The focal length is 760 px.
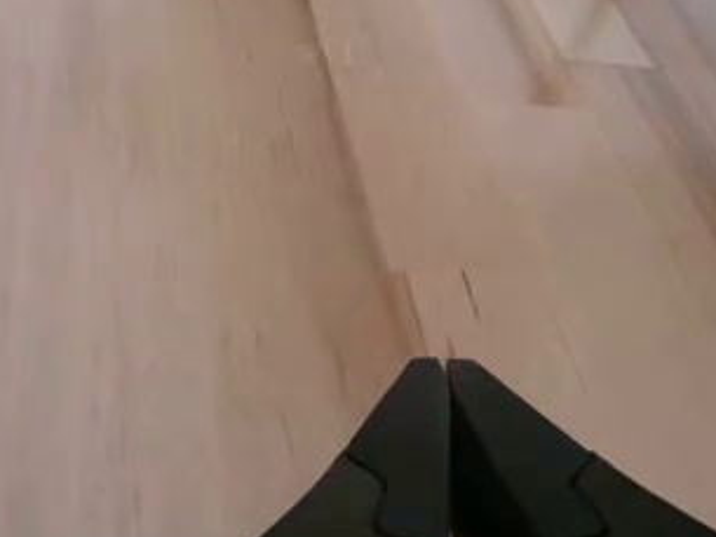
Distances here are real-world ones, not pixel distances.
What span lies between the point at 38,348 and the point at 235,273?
46 mm

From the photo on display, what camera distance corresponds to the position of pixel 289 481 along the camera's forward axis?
6.24 inches

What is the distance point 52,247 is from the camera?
0.17 meters

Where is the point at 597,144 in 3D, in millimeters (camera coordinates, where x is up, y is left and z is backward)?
(41, -79, -249)

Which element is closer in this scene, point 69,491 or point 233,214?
point 69,491

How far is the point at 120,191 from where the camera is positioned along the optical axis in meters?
0.19

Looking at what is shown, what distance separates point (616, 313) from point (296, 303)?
0.290 ft

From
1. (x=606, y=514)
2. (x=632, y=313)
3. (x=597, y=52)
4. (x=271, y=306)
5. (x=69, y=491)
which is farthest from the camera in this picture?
(x=597, y=52)

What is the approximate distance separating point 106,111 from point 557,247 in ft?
0.42

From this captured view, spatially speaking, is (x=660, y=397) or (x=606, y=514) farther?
(x=660, y=397)

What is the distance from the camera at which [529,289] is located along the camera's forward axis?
0.20 meters

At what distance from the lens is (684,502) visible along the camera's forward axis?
0.18 meters

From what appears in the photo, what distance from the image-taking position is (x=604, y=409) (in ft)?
0.61

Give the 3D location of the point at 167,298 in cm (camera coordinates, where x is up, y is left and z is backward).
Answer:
(-0.7, 4.3, -17.5)

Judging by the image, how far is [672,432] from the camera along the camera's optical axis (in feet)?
0.62

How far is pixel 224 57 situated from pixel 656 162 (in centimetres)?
14.4

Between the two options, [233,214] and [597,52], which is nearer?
[233,214]

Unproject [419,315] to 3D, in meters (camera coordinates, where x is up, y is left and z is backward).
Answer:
(-0.011, -0.015, -0.189)

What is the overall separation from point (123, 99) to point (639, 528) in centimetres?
17.8

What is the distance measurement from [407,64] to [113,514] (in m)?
0.16

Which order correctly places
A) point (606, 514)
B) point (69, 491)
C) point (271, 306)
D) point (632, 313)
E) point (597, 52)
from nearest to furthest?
1. point (606, 514)
2. point (69, 491)
3. point (271, 306)
4. point (632, 313)
5. point (597, 52)

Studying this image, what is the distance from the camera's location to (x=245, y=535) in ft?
0.49

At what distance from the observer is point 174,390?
165mm
